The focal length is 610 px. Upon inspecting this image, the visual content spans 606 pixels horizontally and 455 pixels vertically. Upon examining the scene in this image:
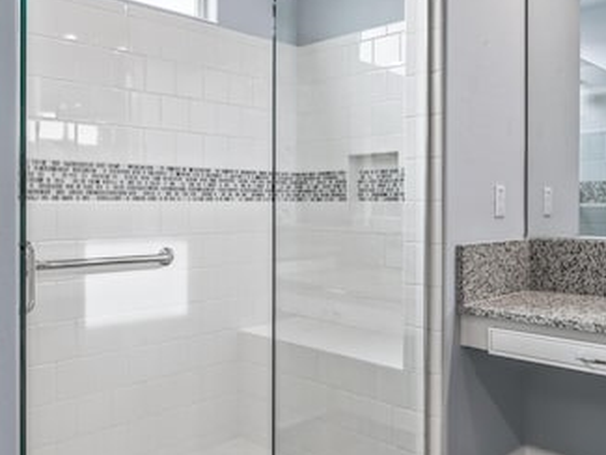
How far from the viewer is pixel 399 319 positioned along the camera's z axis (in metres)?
2.22

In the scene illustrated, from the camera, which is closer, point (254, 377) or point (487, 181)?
point (487, 181)

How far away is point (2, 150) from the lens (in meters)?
1.09

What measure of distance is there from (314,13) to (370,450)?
148 centimetres

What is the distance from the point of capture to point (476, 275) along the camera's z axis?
7.56 ft

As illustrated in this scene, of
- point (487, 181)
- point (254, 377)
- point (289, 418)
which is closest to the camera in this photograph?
point (289, 418)

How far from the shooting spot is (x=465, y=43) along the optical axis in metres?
2.25

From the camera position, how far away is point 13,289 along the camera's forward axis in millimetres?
1120

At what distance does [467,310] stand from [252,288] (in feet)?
3.89

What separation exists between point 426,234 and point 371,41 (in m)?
0.70

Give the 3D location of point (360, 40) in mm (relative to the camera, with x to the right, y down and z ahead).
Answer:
(197, -650, 2110)

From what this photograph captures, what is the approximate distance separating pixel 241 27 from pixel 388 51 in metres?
1.21

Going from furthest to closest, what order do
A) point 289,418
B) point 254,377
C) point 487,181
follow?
point 254,377 > point 487,181 > point 289,418

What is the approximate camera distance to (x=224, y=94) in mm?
2933

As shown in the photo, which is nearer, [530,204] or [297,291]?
[297,291]

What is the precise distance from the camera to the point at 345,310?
2.13m

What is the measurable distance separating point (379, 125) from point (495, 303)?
774mm

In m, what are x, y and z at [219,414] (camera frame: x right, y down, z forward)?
(-0.40, 0.89, 2.92)

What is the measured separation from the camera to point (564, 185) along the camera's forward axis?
2629 millimetres

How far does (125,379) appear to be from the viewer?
2.59 metres

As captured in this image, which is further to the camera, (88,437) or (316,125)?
(88,437)

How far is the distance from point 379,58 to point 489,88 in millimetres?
512

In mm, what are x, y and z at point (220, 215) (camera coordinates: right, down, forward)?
(-401, -61, 2946)
